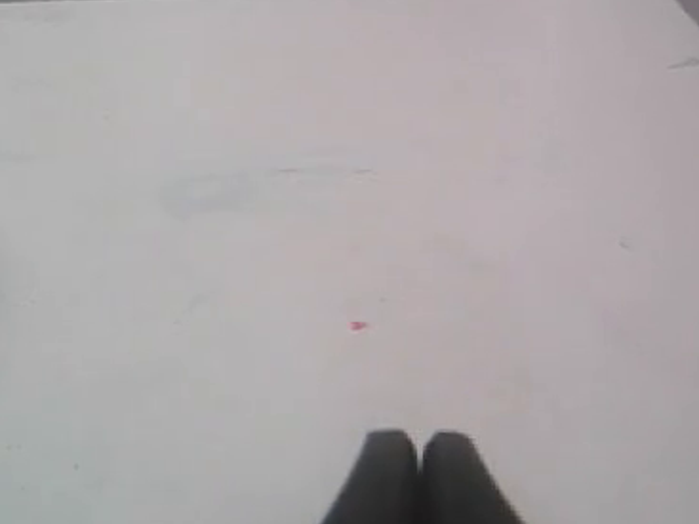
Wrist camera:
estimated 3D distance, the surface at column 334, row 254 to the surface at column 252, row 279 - 38mm
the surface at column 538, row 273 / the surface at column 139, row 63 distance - 302mm
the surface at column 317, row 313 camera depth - 386mm
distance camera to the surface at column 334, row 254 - 418mm
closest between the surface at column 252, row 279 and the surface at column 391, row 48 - the surface at column 252, row 279
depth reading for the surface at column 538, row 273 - 400mm
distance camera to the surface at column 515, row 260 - 408mm
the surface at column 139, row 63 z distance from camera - 579mm
